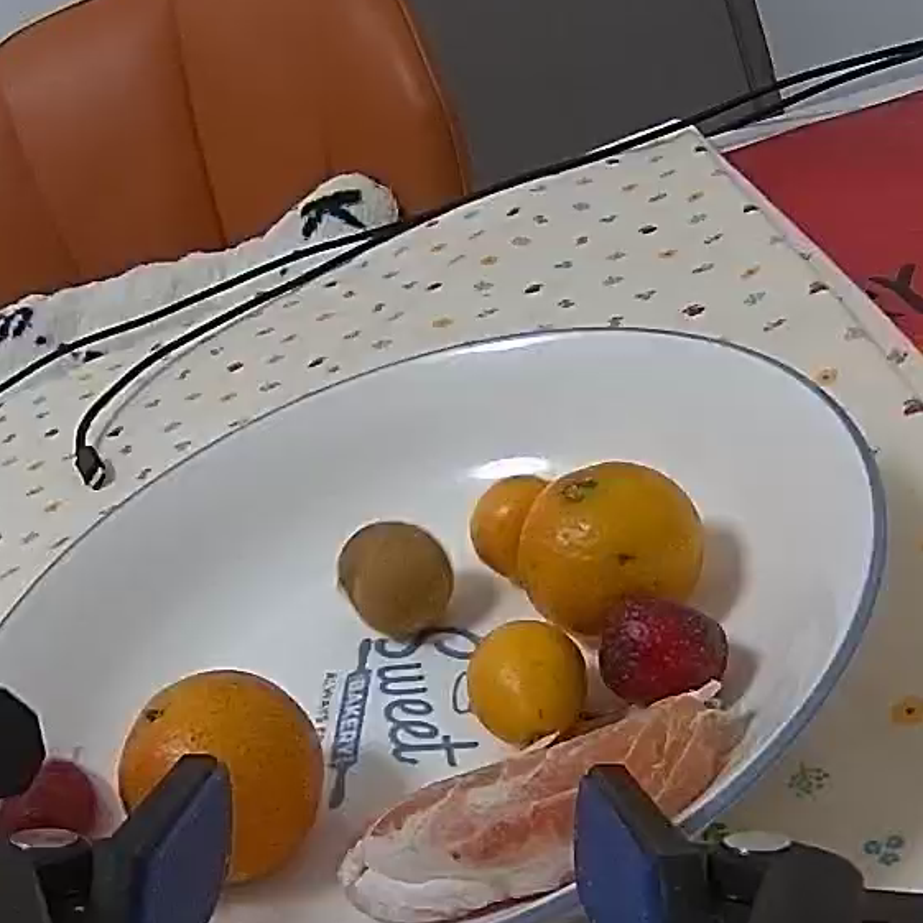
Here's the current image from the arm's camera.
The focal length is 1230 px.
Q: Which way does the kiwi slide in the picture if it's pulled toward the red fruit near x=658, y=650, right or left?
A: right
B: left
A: A
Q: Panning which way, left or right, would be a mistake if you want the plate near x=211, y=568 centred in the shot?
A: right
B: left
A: A
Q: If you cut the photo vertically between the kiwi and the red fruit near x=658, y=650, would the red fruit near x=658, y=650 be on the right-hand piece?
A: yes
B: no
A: A
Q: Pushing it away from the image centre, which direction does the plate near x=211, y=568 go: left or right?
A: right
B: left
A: B
